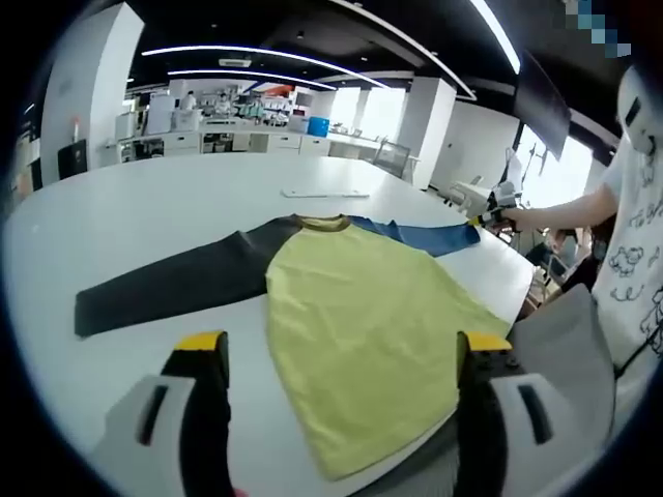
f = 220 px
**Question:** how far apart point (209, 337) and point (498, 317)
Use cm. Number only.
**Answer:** 44.4

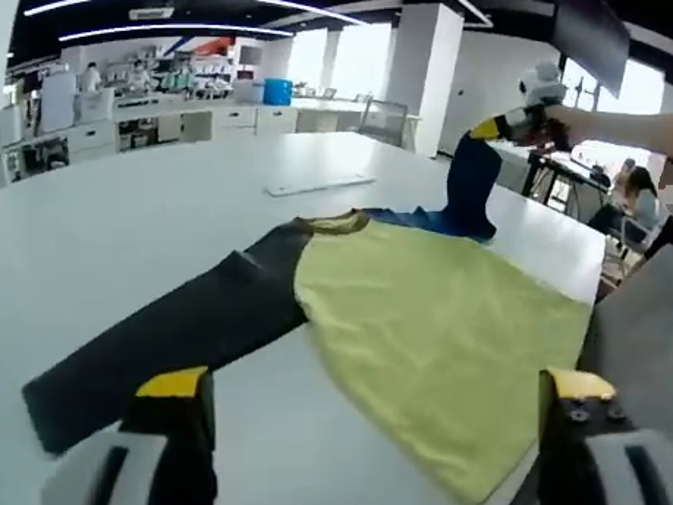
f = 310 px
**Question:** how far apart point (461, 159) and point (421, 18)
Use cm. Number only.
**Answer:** 472.3

